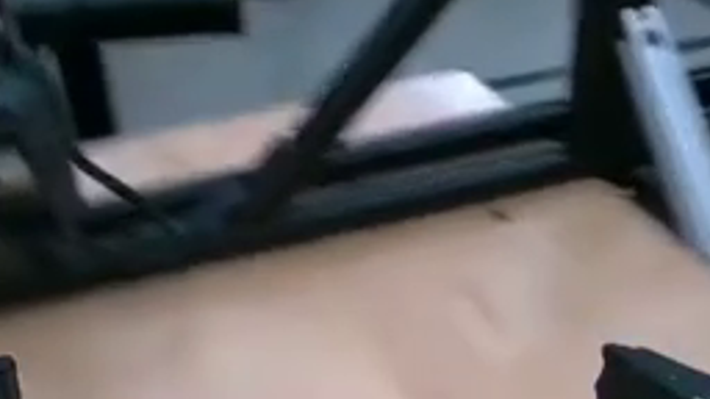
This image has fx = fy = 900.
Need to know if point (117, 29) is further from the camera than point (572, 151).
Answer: yes
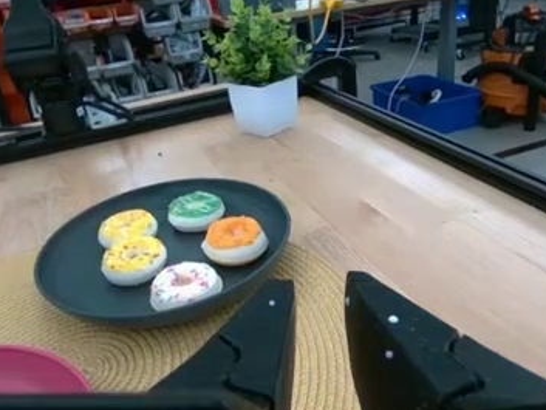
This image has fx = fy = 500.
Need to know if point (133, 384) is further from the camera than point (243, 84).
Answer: no
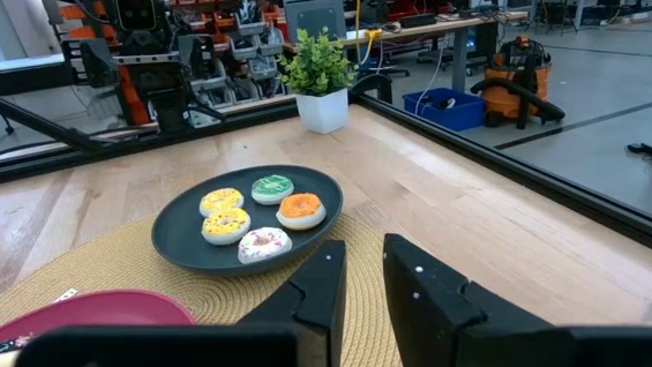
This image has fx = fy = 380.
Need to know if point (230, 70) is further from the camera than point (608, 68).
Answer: no
